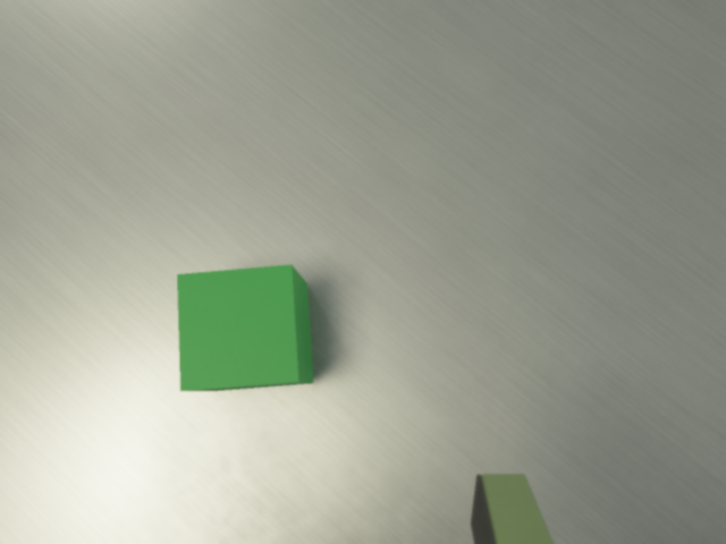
[request] Estimate the extra distance from the camera to point column 532, row 201 compared with the cube located at column 243, row 329.
[reply] Approx. 1.2 inches
[request] So how far away from us is point column 555, row 342 in this picture?
[reply] Approx. 7.4 inches
[request] Camera-to-point column 588, row 129 range?
[reply] Approx. 7.8 inches
[request] Distance between point column 532, row 201 and the cube located at column 243, row 329 please
[reply] Approx. 3.6 inches
[request] How far away does point column 142, row 496 sit from the point where this was shot?
[reply] Approx. 7.3 inches
[request] Distance between point column 302, row 406 and point column 142, row 496 please
[reply] Approx. 2.0 inches
[request] Say the depth of point column 596, row 221.
[reply] Approx. 7.6 inches
[request] Depth reading at point column 497, row 262?
[reply] Approx. 7.6 inches
